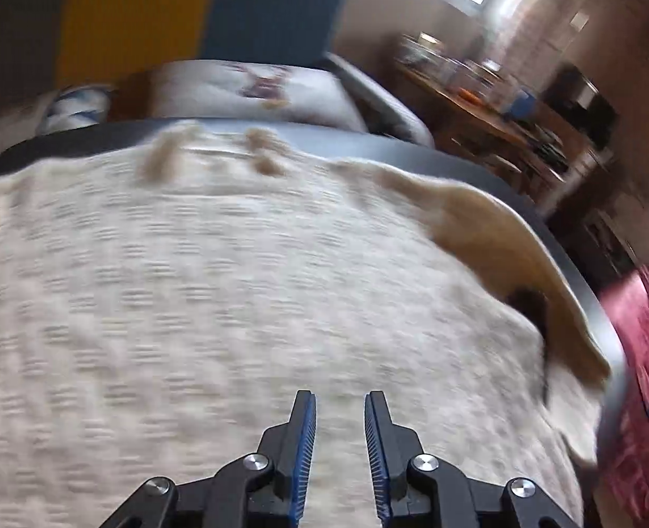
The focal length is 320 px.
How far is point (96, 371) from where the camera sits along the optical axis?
0.406 ft

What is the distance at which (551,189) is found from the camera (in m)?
1.664

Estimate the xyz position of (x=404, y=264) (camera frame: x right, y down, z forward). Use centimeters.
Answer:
(6.5, 0.0, 26.1)

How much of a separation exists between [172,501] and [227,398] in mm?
88

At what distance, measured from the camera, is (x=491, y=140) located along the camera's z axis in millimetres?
1204

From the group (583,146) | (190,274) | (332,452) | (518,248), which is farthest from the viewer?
(583,146)

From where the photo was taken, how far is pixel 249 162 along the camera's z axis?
0.284m

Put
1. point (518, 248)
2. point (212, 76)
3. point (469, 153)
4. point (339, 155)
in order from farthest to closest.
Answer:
point (469, 153), point (212, 76), point (339, 155), point (518, 248)

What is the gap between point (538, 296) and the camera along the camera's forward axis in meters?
0.294

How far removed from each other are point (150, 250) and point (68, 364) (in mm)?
88

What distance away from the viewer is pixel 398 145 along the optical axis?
482 millimetres

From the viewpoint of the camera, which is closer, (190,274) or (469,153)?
(190,274)

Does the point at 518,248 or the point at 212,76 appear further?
the point at 212,76

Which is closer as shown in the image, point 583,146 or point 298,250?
point 298,250

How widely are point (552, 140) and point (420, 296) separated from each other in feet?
5.703

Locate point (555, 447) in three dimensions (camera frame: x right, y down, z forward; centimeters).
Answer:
(18.8, 14.0, 18.1)

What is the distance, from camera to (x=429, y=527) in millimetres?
53

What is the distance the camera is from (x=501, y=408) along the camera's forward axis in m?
0.192

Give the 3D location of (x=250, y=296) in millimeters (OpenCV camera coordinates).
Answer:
(-44, 19, 188)

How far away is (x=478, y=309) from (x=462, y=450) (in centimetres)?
12.7

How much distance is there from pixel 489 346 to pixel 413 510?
205mm

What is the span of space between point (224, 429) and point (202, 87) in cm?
66.6

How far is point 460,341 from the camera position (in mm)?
223
